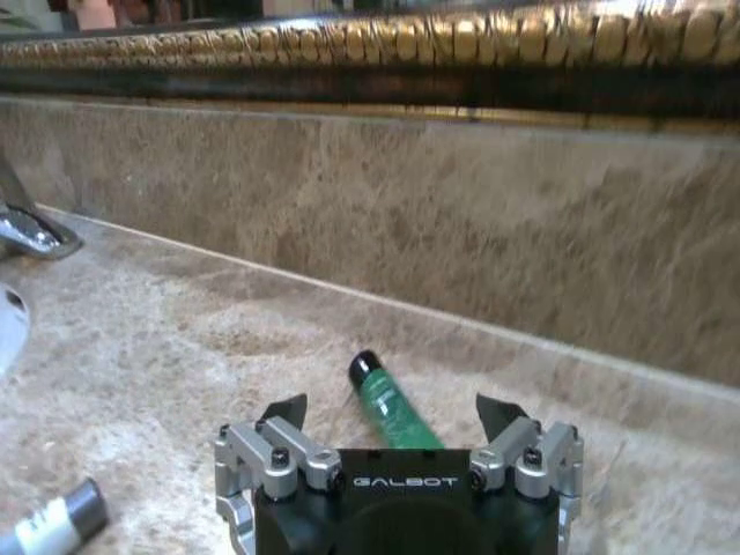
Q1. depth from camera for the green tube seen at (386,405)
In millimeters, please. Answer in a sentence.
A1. Relative to the camera, the green tube seen at (386,405) sits at a depth of 239 mm.

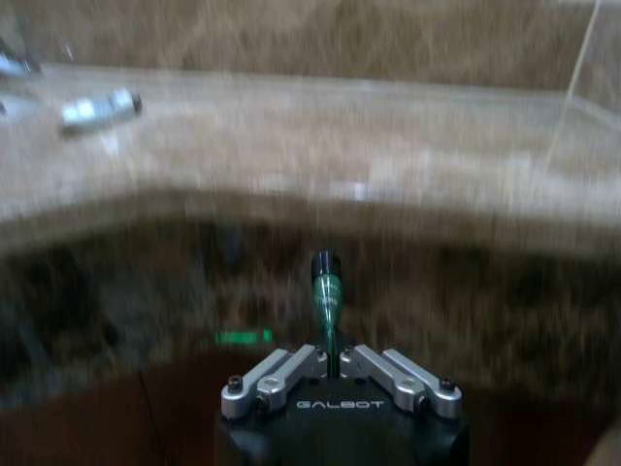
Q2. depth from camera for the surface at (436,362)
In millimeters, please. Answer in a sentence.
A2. Relative to the camera, the surface at (436,362) sits at a depth of 349 mm.

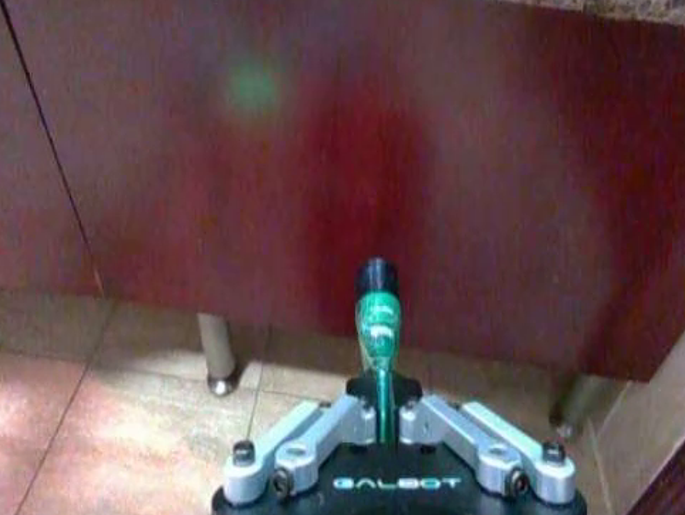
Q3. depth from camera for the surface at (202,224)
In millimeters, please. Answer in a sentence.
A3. Relative to the camera, the surface at (202,224) sits at a depth of 565 mm.

